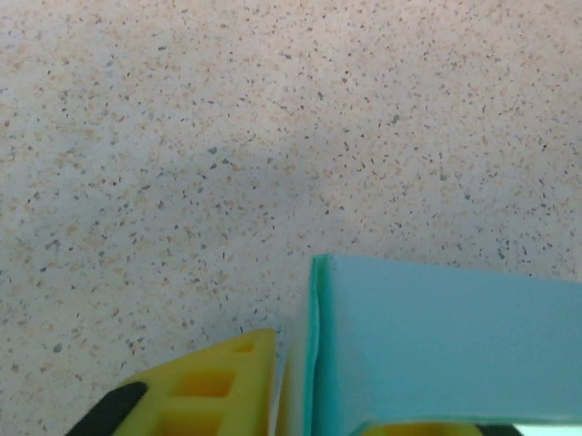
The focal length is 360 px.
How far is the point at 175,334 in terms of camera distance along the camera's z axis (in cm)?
15.1

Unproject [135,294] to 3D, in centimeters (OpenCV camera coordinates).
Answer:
(-6.7, 3.4, 15.3)

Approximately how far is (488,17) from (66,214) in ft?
0.994

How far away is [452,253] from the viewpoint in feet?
0.617

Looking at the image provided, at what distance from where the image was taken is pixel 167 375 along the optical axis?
66 mm

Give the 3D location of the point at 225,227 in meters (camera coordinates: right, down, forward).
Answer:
(-0.032, 0.005, 0.170)

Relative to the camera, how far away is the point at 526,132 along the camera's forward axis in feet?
0.745

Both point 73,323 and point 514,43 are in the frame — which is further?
point 514,43

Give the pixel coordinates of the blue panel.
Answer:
(446, 336)

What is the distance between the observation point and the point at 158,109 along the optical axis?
184 millimetres

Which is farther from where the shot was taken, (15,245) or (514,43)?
(514,43)

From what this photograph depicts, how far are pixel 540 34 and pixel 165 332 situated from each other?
1.063 feet

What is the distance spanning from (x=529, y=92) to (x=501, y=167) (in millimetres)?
71

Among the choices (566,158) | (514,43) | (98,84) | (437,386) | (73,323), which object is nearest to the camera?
(437,386)

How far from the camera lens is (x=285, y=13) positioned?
22.2 centimetres

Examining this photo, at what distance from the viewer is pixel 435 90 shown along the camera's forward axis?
22.4 centimetres

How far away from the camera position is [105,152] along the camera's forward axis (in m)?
0.171

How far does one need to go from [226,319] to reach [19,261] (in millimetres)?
91
